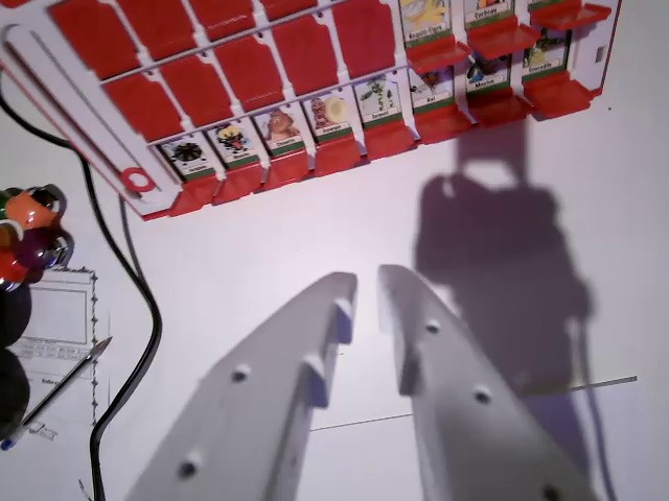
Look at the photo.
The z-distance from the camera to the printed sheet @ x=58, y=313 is 0.282 metres.
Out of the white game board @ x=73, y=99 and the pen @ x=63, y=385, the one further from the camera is the pen.
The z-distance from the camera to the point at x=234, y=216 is 0.259 metres.
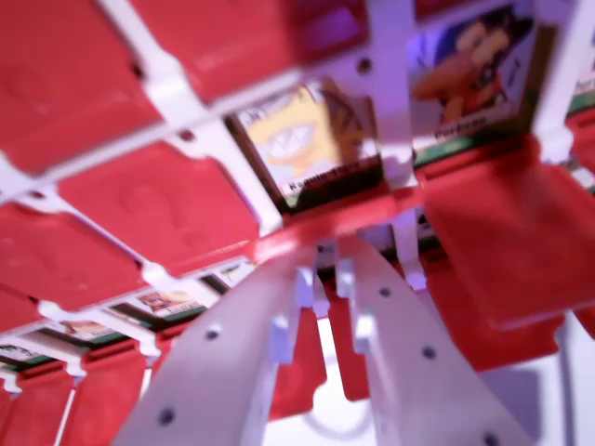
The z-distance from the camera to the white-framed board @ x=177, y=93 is 0.047 metres.
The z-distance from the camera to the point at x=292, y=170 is 0.071 metres.
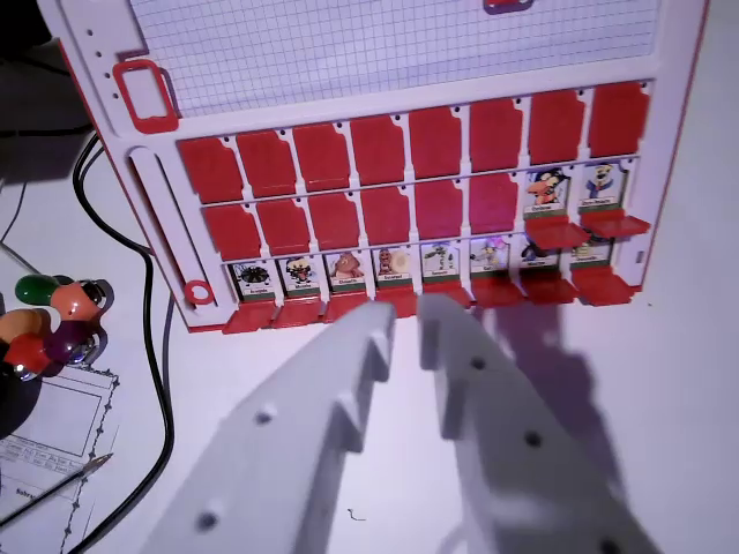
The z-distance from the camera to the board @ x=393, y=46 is 0.194 metres.
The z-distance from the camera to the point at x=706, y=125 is 0.291 metres.
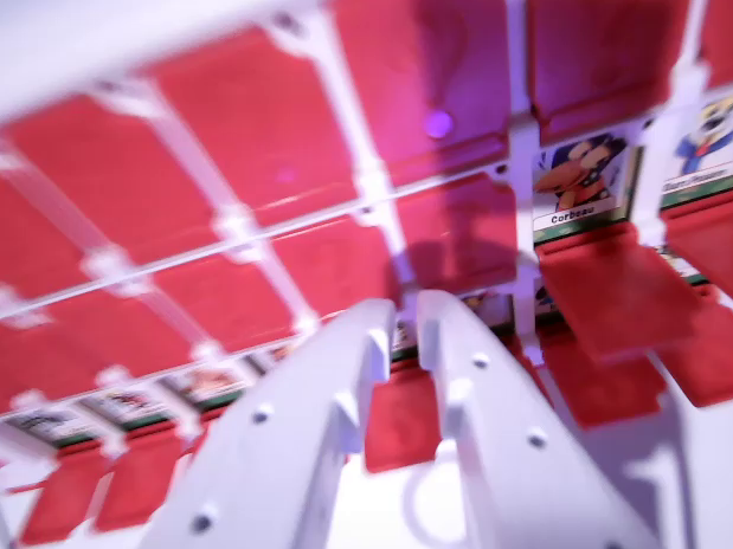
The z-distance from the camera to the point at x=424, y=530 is 0.165 metres.
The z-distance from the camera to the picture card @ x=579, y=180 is 0.100 metres.
